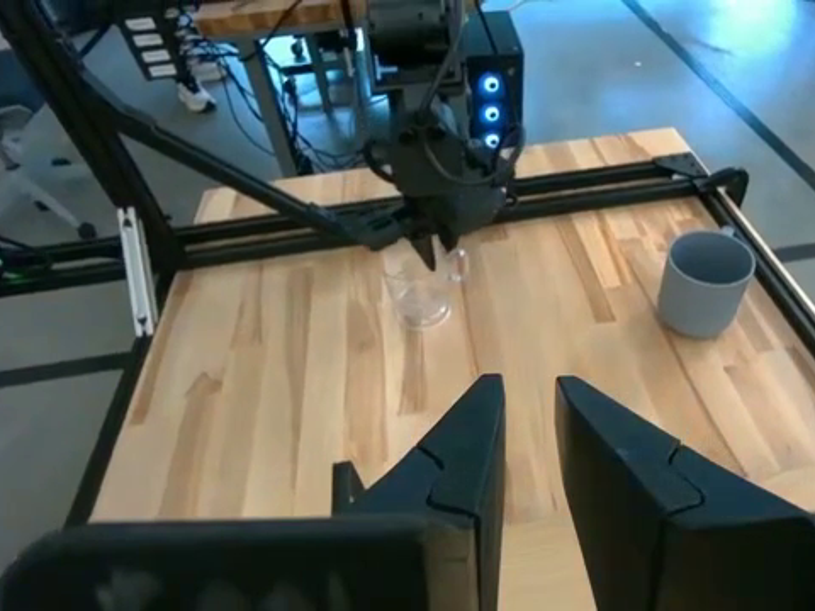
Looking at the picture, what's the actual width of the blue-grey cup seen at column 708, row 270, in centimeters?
7.9
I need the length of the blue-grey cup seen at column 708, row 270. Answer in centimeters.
11.5
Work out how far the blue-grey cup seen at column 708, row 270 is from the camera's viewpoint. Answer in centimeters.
59.6
